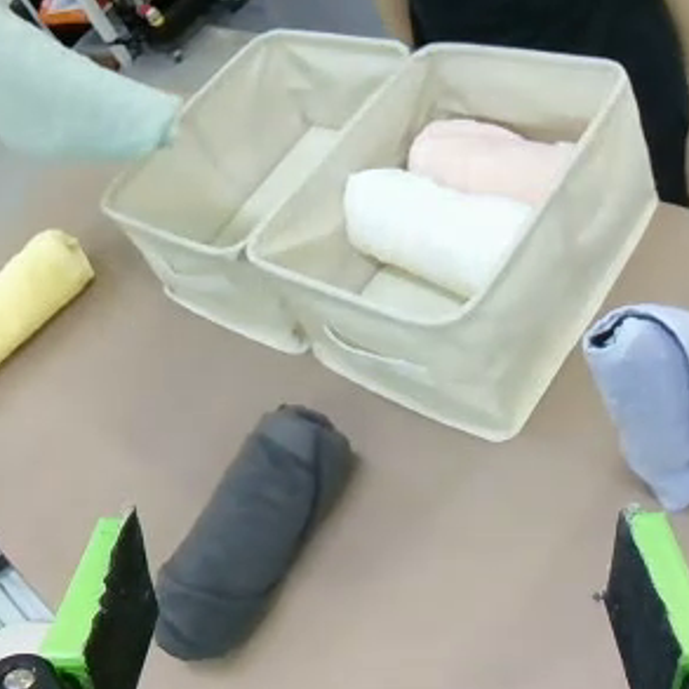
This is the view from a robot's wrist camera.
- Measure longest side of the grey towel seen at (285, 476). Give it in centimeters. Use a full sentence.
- In real life, the grey towel seen at (285, 476) is about 21.3 cm long.
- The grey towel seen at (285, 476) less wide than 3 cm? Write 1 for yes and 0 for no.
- 0
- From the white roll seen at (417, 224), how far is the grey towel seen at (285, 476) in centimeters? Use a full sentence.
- In the real scene, the white roll seen at (417, 224) and the grey towel seen at (285, 476) are separated by 22.4 cm, point to point.
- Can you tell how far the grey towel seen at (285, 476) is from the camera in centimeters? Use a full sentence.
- Looking through the camera, the grey towel seen at (285, 476) is about 61.7 cm away.
